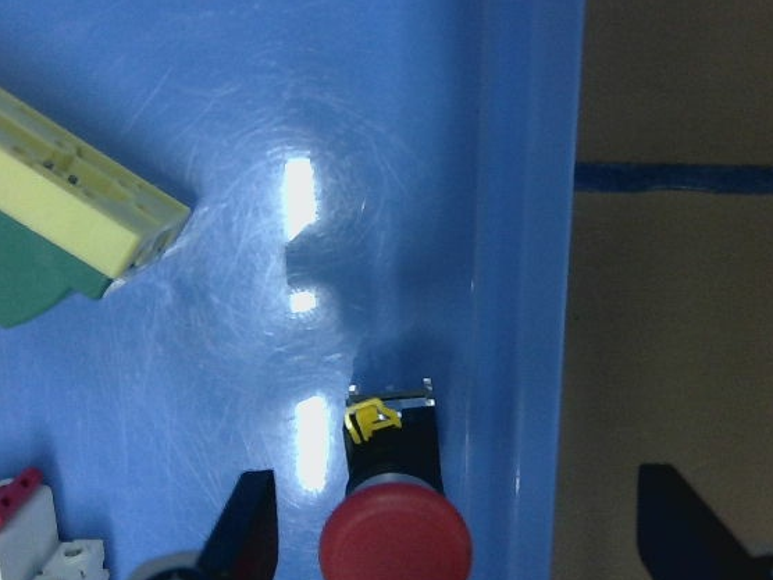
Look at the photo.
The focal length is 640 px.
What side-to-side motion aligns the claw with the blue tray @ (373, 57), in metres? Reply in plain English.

The lateral move that lines the hand up with the blue tray @ (373, 57) is 0.022 m to the left.

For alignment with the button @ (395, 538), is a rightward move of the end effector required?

No.

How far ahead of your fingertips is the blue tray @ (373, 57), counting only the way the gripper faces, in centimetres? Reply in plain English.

Measured along the approach axis, the fingertips are short of the blue tray @ (373, 57) by 6.0 cm.

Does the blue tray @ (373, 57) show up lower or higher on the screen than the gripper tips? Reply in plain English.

In the photo, the blue tray @ (373, 57) appears higher than the gripper tips.

